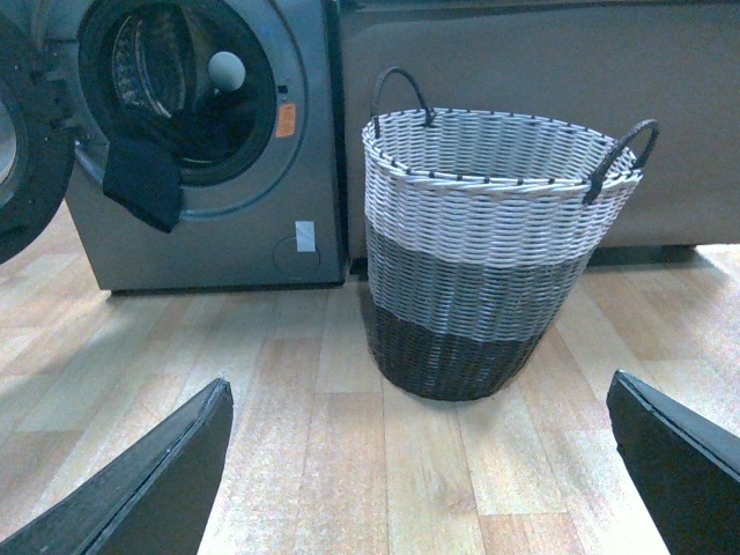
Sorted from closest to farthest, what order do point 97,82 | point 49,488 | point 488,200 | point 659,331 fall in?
point 488,200, point 49,488, point 97,82, point 659,331

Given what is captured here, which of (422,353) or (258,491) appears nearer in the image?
(258,491)

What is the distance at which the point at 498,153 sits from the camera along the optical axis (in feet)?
3.003

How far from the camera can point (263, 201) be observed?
988 millimetres

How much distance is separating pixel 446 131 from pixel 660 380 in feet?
2.051

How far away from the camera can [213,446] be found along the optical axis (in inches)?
3.55

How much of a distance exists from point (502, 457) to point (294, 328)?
504mm

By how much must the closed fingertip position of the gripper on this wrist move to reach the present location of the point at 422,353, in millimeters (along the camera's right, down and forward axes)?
(81, 97, 684)

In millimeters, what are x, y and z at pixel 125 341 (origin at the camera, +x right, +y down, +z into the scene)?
(-534, 127, 996)

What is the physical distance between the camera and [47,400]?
2.797 feet

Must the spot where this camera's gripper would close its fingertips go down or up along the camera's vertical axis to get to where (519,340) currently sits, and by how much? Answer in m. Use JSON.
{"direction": "down", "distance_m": 0.070}

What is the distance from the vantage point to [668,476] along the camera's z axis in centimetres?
8.3

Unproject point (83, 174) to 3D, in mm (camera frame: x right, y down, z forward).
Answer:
(-583, -222, 927)

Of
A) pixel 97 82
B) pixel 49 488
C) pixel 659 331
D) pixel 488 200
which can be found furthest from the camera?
pixel 659 331

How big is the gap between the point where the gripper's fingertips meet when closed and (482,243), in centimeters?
56.1

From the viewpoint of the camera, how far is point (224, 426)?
9.7 cm

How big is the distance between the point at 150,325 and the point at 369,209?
61.5 cm

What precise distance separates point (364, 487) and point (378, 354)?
254 mm

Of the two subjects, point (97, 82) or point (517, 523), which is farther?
point (97, 82)

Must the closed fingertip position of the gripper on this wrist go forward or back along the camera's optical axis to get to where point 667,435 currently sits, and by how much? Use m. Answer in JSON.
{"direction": "back", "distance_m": 0.018}

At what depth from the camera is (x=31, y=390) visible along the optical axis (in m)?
0.874

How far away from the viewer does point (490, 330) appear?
0.722 meters

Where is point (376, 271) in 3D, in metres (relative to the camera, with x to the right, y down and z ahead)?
(0.010, -0.020, 0.777)

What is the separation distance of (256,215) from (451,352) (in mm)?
526

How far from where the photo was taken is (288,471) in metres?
0.719

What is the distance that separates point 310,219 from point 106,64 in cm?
47.6
